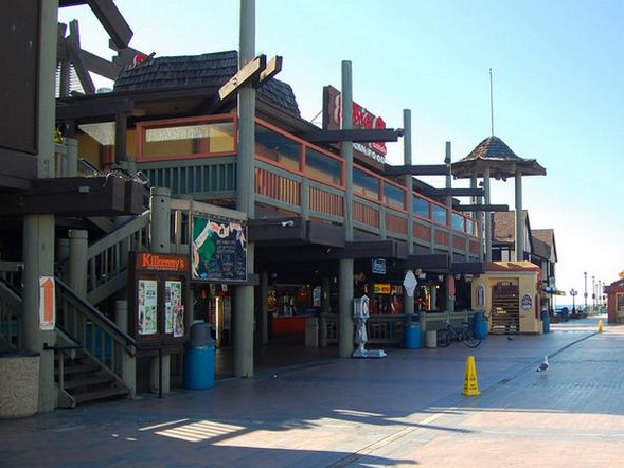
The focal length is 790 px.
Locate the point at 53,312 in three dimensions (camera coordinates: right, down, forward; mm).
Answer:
(-3856, 1178, 11969)

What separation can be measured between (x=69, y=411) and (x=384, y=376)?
24.3 feet

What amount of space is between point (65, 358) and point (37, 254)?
214cm

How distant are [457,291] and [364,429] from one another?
97.1 ft

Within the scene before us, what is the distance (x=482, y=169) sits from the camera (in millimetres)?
40608

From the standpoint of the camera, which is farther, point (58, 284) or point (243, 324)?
point (243, 324)

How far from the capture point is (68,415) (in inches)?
451

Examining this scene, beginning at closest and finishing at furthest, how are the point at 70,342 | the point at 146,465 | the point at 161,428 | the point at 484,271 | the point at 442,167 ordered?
1. the point at 146,465
2. the point at 161,428
3. the point at 70,342
4. the point at 442,167
5. the point at 484,271

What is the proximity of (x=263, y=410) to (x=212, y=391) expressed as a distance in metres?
2.59

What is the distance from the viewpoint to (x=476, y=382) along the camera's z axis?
45.3 ft

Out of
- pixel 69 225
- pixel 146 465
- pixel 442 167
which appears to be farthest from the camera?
pixel 442 167

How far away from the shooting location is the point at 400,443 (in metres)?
9.46

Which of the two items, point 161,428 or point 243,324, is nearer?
point 161,428

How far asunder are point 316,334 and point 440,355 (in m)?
5.80

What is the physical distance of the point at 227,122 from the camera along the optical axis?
17461 millimetres

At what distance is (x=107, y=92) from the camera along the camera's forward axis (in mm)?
20022

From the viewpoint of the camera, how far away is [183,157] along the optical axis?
1787cm

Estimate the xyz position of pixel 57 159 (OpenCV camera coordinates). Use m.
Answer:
(-4.28, -1.26, 13.50)

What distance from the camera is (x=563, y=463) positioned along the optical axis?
26.7 ft

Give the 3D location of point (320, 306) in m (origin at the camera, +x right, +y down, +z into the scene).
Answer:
(0.40, 3.43, 37.48)

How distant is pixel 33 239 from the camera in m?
11.7

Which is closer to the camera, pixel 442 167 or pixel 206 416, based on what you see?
pixel 206 416

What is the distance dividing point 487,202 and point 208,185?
2396 cm
